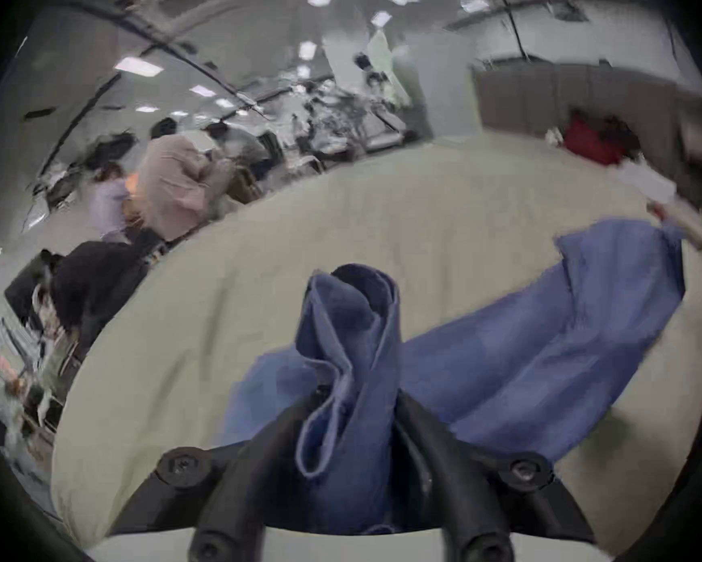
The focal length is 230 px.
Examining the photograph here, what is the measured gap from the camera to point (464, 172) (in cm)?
42.3

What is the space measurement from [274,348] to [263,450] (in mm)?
154

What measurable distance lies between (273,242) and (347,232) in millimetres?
152

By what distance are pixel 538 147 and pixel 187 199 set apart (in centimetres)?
159.9

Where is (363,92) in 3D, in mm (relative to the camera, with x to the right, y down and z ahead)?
(135, -2227, 2120)

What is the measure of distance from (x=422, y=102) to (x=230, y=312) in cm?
321.5

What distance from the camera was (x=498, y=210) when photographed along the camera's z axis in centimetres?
27.2

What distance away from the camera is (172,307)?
13.57 inches

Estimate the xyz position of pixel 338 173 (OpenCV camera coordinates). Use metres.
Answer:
(-0.041, -0.355, 0.711)

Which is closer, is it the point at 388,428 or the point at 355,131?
the point at 388,428

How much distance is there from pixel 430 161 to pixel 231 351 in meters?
0.622

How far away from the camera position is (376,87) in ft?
7.037

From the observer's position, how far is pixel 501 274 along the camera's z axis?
0.613 ft

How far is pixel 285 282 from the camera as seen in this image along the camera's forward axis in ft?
0.928

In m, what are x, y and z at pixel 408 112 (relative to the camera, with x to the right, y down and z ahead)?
(0.809, -2.376, 2.623)

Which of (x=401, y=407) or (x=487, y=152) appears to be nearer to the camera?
(x=401, y=407)

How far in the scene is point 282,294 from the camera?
264mm

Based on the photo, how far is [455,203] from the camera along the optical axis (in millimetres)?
321

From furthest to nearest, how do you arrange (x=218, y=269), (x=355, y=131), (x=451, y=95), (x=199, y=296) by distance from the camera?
(x=355, y=131), (x=451, y=95), (x=218, y=269), (x=199, y=296)

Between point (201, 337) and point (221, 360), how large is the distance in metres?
0.067

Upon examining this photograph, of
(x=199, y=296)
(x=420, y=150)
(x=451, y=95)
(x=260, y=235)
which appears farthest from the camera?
(x=451, y=95)

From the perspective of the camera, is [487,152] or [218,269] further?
[487,152]

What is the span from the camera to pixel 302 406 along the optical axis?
0.252ft
